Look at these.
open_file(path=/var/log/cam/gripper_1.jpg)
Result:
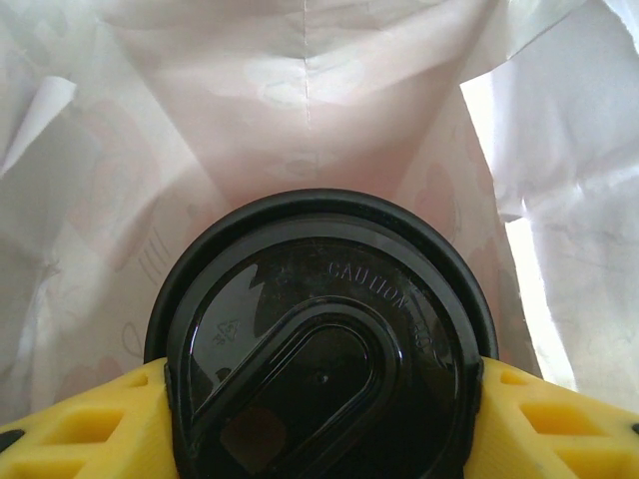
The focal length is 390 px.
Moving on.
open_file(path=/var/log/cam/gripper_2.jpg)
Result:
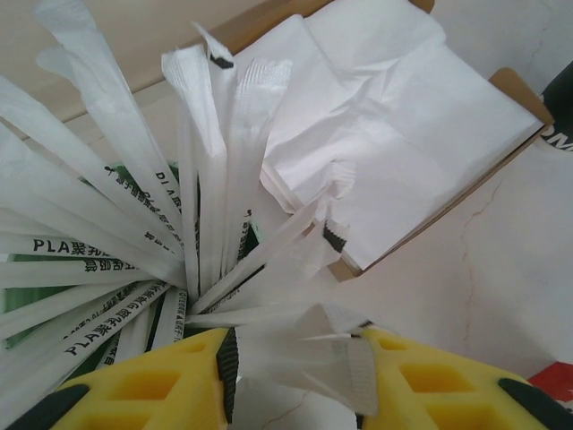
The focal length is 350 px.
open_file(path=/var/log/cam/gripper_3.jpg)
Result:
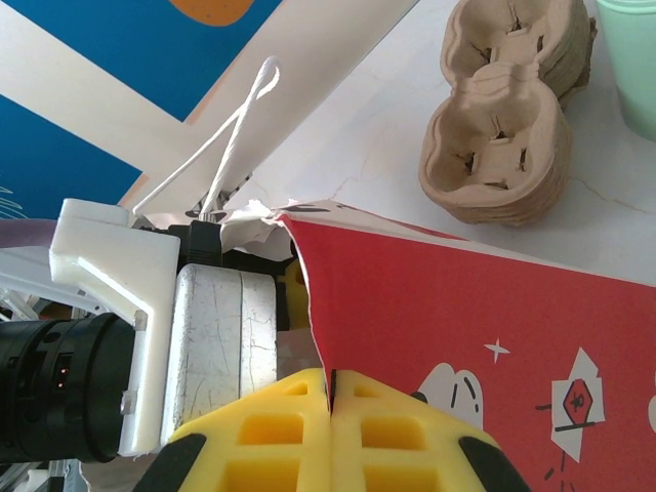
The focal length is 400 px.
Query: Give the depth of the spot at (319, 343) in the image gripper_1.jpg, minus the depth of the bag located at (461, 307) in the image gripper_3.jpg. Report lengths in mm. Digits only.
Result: -52
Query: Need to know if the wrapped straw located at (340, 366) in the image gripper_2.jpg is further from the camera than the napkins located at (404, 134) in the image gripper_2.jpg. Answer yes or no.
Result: No
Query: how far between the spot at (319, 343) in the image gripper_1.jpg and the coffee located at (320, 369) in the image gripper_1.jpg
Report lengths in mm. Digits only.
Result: 6
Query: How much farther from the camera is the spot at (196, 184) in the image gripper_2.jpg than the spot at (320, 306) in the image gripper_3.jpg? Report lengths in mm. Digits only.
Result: 31
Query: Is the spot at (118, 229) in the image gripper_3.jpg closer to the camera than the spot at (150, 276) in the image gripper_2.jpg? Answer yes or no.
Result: Yes
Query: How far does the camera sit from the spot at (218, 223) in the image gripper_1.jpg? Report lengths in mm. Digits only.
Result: 93
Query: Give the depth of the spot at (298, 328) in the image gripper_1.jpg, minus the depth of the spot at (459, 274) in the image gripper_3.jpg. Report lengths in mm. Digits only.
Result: -54
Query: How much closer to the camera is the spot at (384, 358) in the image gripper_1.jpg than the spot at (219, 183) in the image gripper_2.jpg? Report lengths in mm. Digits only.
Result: 36
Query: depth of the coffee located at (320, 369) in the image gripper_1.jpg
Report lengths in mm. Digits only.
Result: 83
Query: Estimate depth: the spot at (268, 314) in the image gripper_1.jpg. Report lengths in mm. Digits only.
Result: 84
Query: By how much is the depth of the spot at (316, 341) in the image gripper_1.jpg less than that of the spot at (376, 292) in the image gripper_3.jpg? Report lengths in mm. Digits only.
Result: 33
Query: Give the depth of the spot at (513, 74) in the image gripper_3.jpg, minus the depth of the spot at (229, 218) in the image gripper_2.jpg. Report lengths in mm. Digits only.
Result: 183
